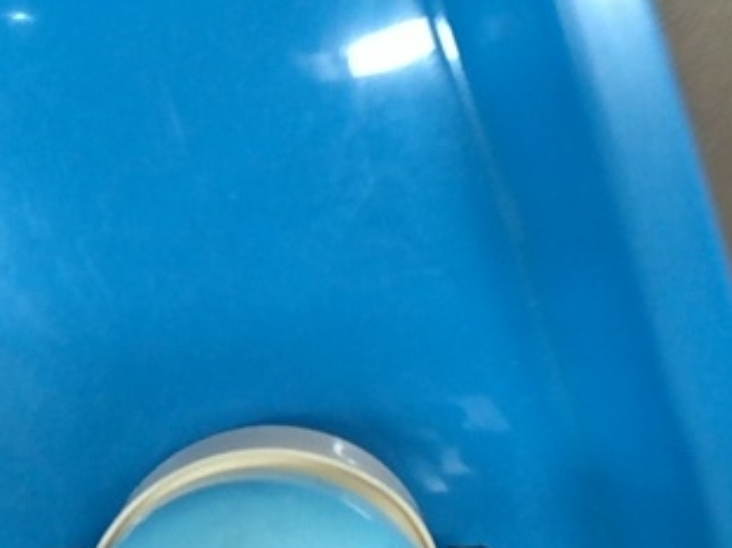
Depth estimate for point (398, 139), please. A rough figure will do. Around 16 cm
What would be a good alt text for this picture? A close-up of a shiny blue tray-like surface with a pale-rimmed round object partly in view at the bottom.
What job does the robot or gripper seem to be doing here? Unclear, perhaps handling a round object
Depth of the tray floor near (38, 41) from the viewer? A rough figure will do. Around 15 cm
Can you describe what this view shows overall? A glossy blue surface with a raised edge, like a tray, fills most of the view and reflects bright light near the top. At the bottom is part of a round object with a pale rim and a light blue middle. A strip of brownish surface shows at the upper right.
